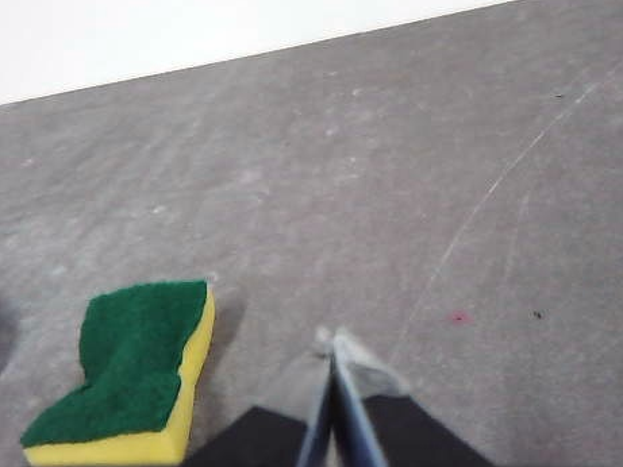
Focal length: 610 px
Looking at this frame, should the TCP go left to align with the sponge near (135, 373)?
yes

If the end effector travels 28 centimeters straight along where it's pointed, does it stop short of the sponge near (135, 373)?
no

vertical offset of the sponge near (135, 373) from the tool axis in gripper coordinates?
down by 8.8 centimeters

